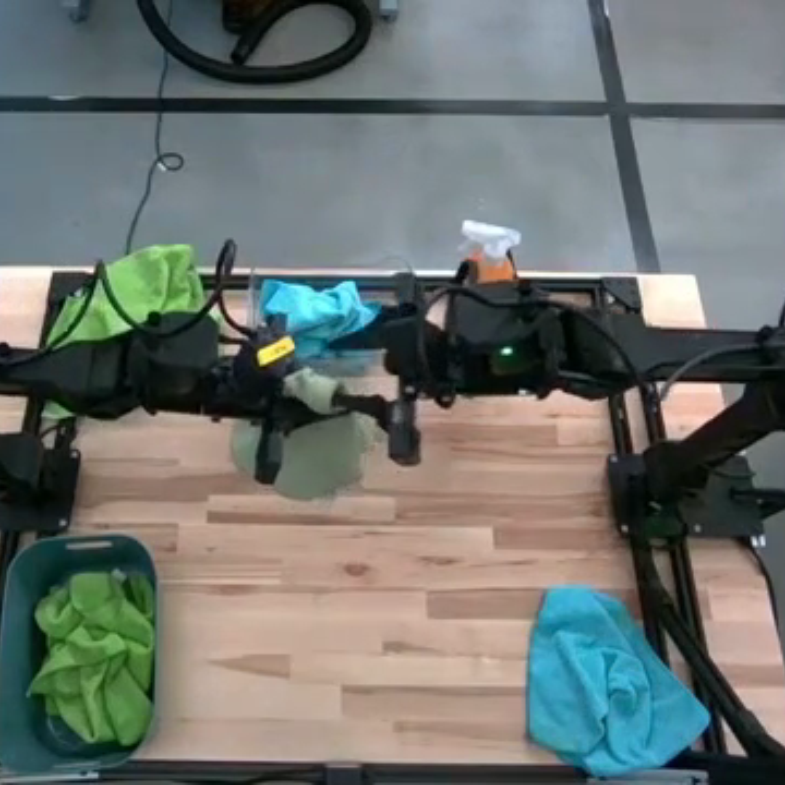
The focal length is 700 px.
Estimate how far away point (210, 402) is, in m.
0.697
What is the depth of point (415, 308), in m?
0.662
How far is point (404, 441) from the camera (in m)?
0.619
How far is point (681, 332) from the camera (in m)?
0.617
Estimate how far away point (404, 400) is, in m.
0.655
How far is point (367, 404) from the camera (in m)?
0.655
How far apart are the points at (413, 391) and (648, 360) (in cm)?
20.5
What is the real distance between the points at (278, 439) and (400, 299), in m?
0.178
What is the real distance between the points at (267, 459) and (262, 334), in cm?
11.9
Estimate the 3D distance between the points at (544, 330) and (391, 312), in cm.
15.6
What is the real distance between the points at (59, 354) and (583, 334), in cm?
48.9
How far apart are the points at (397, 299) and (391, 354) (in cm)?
8.4
